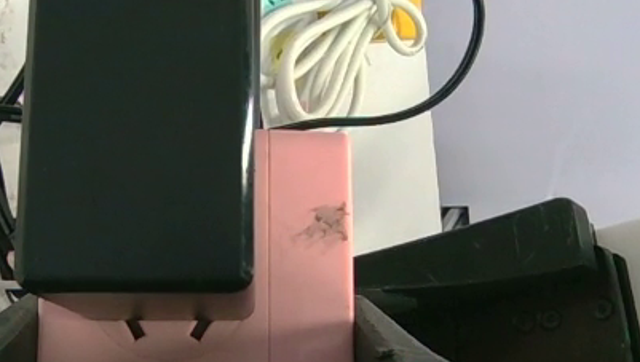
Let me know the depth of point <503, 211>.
I'd say 33.2 in.
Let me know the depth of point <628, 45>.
I'd say 28.4 in.
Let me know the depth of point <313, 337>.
I'd say 4.9 in.
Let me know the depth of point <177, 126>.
I'd say 3.4 in.
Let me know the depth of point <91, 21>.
I'd say 3.4 in.
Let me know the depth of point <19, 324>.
I'd say 4.5 in.
